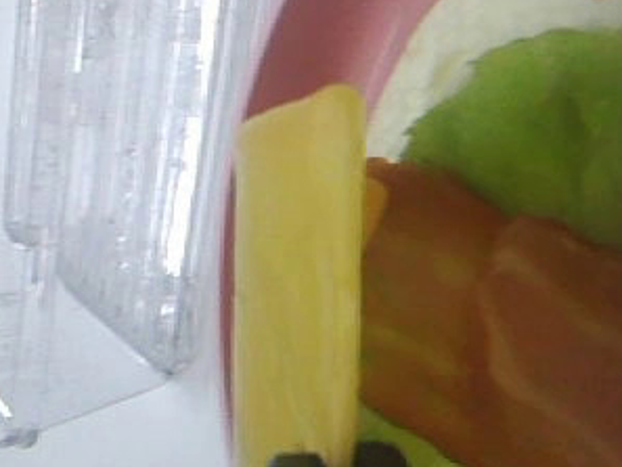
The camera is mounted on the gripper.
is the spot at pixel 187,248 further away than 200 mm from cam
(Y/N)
Y
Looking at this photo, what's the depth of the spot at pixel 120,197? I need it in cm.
It's 30.9 cm away.
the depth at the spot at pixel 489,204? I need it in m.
I'd say 0.164 m.
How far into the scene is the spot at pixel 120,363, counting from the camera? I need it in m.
Looks like 0.305 m.
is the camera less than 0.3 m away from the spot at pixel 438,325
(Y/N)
Y
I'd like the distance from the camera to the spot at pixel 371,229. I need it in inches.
Close to 7.1 in.
